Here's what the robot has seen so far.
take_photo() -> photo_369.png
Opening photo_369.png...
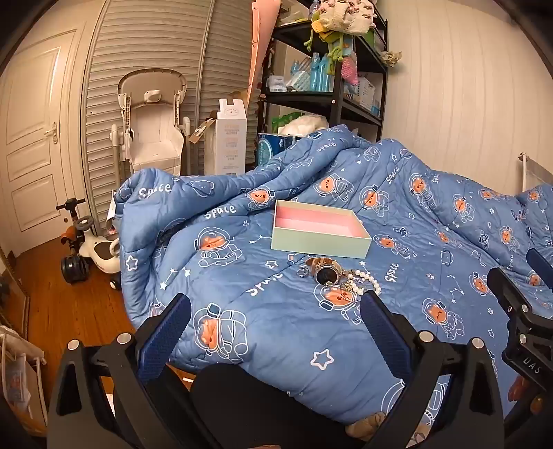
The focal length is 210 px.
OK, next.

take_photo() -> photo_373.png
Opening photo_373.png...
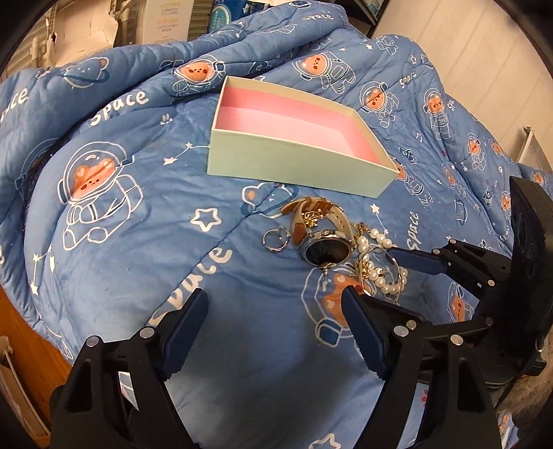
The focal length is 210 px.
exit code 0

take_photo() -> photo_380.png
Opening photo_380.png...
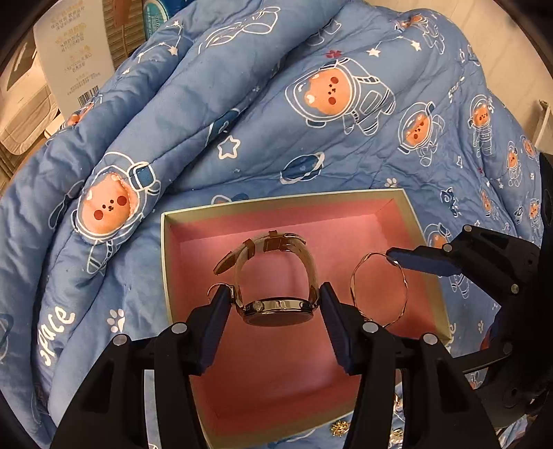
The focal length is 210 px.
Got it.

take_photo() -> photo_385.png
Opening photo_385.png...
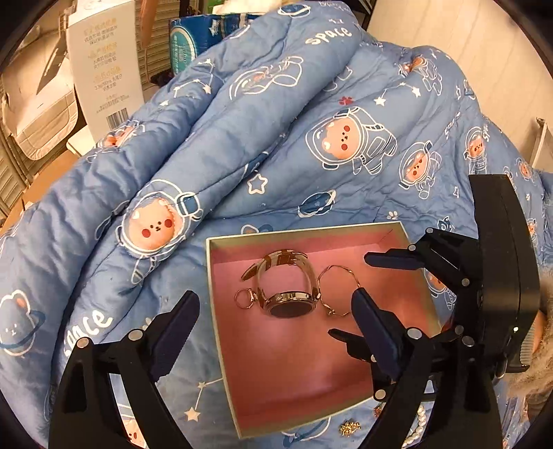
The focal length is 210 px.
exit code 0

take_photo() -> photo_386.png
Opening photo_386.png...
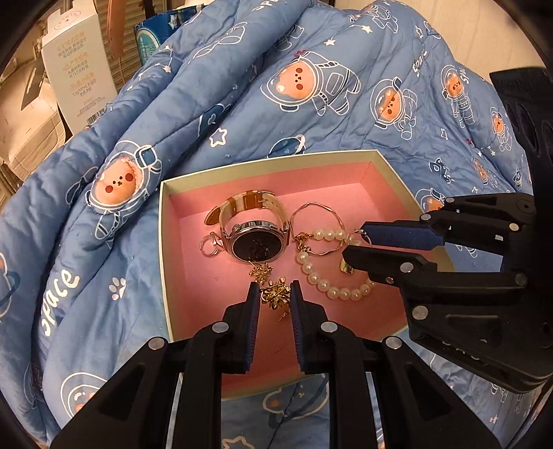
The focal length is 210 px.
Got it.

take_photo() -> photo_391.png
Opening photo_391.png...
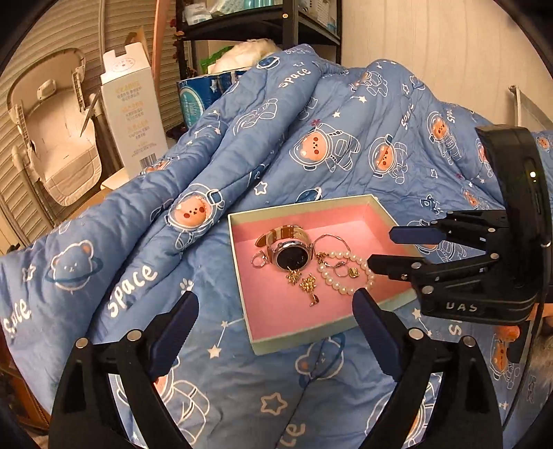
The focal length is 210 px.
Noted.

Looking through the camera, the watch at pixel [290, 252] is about 9in away.
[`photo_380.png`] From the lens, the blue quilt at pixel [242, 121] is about 7in away.
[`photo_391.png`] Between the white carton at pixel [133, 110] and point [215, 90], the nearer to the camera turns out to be the white carton at pixel [133, 110].
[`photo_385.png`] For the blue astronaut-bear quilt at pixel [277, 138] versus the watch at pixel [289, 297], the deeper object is the blue astronaut-bear quilt.
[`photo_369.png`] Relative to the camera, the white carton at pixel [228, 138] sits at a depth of 27in.
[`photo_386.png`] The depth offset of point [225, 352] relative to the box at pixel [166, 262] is -2in.
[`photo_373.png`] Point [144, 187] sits 6in from the camera.
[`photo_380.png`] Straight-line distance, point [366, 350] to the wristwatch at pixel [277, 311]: 2in.
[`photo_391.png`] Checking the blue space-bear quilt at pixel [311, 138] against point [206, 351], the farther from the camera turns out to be the blue space-bear quilt at pixel [311, 138].
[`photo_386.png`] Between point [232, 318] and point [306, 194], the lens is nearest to point [232, 318].
